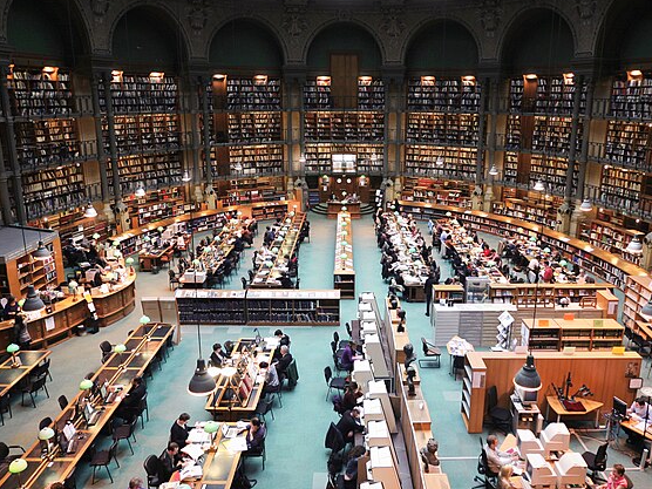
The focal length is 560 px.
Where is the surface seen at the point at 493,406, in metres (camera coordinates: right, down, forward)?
(3.25, 3.13, 10.76)

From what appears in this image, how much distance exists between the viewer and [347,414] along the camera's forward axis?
9.63 metres

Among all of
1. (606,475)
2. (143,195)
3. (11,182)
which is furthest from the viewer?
(143,195)

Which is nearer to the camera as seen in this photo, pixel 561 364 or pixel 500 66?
pixel 561 364

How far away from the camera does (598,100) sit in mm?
19874

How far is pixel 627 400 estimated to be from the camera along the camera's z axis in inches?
427

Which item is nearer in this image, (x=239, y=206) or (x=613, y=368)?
(x=613, y=368)

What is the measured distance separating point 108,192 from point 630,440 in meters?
19.4

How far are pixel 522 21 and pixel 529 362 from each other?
64.4 feet

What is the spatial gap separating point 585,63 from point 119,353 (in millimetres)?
18183

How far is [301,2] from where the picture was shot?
1007 inches

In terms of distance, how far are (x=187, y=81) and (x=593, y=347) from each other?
20191mm

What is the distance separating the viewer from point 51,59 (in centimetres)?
2053

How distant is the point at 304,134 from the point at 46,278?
14.8m

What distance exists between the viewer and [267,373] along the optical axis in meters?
11.0

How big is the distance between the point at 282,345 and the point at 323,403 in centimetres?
157

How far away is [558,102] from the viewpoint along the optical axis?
22.3 meters

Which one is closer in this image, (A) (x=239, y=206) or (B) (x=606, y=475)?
(B) (x=606, y=475)

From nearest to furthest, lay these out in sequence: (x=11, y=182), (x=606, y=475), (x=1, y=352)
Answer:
(x=606, y=475) < (x=1, y=352) < (x=11, y=182)

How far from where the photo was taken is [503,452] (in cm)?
882

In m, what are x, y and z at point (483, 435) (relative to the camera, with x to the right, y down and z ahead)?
(2.97, 3.57, 10.42)

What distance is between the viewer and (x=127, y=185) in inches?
928

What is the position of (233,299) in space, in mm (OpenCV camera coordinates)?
(-2418, 1459, 15072)
